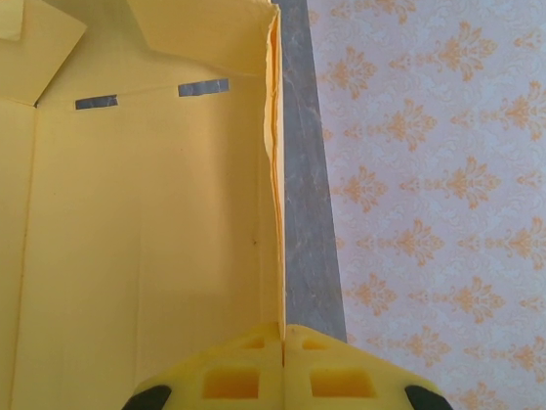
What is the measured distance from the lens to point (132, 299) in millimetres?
143

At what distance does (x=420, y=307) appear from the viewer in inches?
18.97

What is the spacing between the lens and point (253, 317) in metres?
0.132

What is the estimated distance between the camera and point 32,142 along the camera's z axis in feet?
0.503

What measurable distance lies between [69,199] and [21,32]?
0.202ft

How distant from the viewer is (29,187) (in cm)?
15.1

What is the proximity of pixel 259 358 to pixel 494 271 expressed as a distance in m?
0.446

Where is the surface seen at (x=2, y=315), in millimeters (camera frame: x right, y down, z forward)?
(-97, 40, 140)

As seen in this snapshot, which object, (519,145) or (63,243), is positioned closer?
(63,243)

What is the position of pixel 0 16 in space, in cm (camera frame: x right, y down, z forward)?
(-9.4, -6.5, 13.3)

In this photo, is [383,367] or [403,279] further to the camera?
[403,279]

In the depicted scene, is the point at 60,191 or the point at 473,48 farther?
the point at 473,48

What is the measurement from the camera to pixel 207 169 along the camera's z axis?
14.6 centimetres

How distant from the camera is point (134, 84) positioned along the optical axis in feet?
0.495

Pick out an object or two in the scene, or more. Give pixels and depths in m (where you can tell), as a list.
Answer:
- box floor (146, 251): 0.144 m
- upright wall (274, 163)

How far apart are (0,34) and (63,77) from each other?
0.024 m

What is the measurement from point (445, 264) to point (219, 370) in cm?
44.4

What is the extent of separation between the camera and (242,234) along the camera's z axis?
0.142m
